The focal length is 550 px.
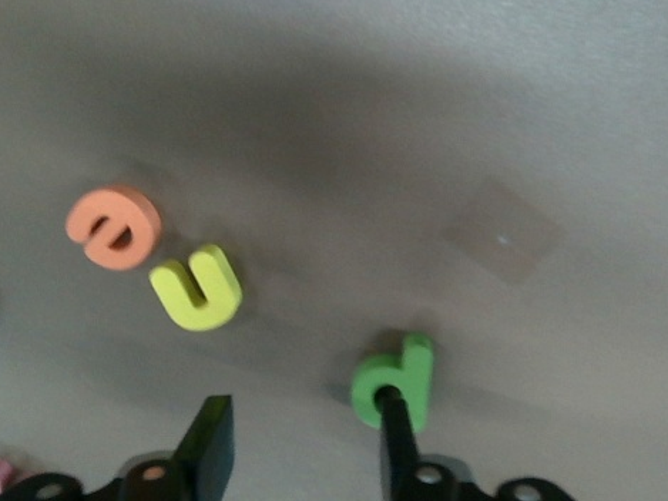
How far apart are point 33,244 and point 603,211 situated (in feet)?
0.580

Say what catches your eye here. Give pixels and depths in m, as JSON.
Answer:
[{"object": "green letter", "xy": [395, 376], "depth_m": 0.174}]

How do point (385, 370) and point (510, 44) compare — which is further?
point (385, 370)

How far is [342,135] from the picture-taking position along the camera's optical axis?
15.7cm

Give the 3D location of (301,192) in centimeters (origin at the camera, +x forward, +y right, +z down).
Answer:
(16.4, -1.0, -1.7)

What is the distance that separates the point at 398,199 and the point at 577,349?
75 mm

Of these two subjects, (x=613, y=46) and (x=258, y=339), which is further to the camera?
(x=258, y=339)

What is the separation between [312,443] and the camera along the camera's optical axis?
19.7 centimetres

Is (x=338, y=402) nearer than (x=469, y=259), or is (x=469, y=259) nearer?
(x=469, y=259)

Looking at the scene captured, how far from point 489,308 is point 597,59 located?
7.8 cm

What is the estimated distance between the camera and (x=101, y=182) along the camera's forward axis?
16.9 cm

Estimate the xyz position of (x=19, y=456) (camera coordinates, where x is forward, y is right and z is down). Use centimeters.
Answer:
(21.4, -12.0, 7.9)

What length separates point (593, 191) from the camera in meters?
0.154

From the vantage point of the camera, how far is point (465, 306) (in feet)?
0.563

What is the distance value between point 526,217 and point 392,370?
62 mm

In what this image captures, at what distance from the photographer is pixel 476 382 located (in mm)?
181

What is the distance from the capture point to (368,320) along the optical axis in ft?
0.581

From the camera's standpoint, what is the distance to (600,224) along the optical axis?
15.8 centimetres
